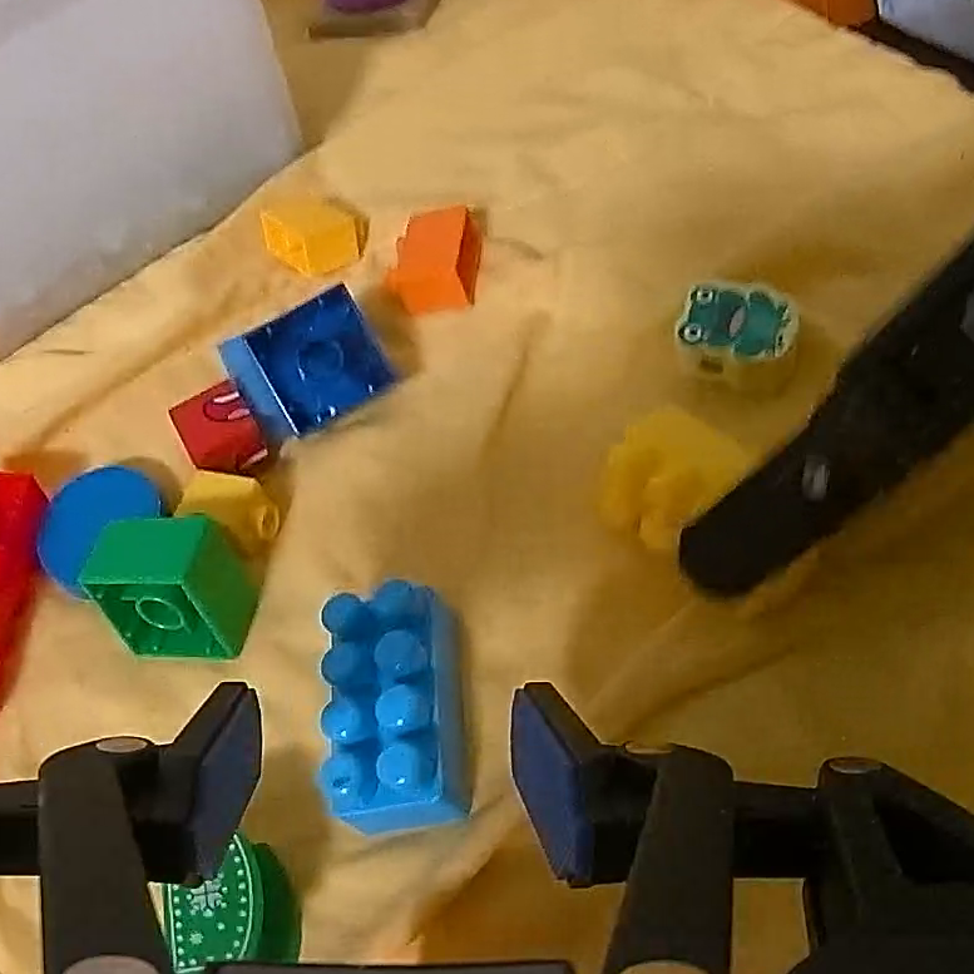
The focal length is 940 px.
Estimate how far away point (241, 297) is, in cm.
28.4
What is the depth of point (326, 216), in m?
0.284
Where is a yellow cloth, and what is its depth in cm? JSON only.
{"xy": [637, 130], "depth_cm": 28.9}
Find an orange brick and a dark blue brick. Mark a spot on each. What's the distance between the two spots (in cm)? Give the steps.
Orange brick: pixel (436, 258), depth ≈ 25.3 cm
Dark blue brick: pixel (307, 359), depth ≈ 24.1 cm
Difference across the image ≈ 4.6 cm
Depth difference = 25.3 - 24.1 = 1.2 cm
Straight-line distance = sqrt(difference across the image^2 + depth difference^2) = sqrt(4.6^2 + 1.2^2) = 4.8 cm
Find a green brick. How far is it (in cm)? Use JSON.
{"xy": [169, 584], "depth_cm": 20.2}
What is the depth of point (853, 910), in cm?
6.5
